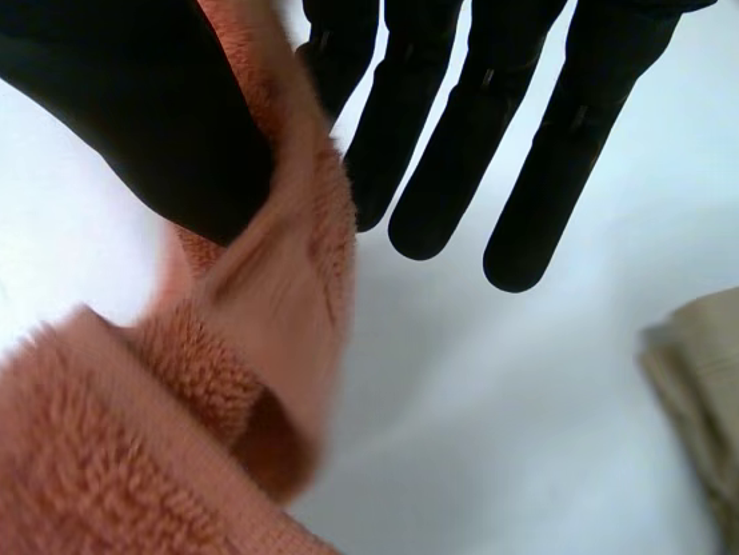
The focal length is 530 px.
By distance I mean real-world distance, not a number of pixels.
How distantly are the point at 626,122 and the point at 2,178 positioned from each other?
463mm

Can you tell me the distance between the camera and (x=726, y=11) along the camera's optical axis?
1.558ft

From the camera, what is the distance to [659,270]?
40.1 cm

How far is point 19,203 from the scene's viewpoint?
33.0 cm

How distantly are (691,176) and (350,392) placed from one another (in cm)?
32.6

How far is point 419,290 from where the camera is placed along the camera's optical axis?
0.362m

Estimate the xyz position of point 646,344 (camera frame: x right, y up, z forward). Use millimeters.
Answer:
(198, -48, 382)

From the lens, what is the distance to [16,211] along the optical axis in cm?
32.9

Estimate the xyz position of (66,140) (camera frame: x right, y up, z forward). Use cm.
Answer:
(-20.5, 9.2, 34.4)

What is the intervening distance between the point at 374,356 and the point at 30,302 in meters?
0.220

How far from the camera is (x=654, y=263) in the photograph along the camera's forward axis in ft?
1.319

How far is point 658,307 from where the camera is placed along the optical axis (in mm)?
393

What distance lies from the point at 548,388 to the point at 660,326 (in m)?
0.103

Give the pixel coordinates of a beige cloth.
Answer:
(728, 410)

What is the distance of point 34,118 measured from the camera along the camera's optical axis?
343mm
